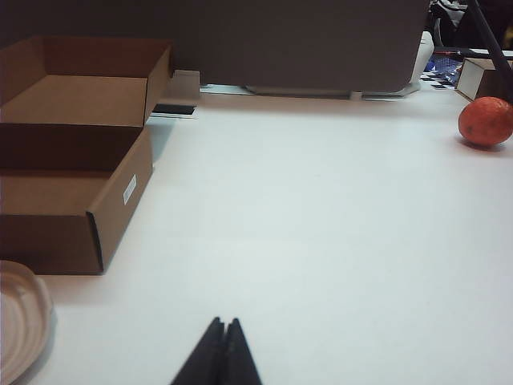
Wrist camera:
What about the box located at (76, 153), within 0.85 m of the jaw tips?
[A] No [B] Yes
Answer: B
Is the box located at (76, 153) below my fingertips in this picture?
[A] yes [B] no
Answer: B
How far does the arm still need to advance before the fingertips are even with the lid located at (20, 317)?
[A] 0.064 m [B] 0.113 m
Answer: B
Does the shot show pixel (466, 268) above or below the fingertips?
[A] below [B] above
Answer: B
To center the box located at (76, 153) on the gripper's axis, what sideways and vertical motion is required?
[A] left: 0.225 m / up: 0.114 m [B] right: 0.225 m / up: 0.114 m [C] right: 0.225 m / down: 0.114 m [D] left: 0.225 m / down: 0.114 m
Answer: D
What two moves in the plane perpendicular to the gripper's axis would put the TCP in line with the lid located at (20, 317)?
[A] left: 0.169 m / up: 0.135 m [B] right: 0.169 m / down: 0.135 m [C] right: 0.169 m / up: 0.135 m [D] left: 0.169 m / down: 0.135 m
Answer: D
